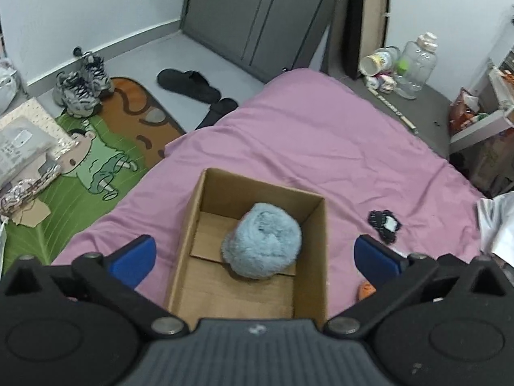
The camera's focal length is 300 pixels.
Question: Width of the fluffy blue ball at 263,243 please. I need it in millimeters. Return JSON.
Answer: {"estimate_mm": 79}

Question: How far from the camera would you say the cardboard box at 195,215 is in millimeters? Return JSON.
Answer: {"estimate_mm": 323}

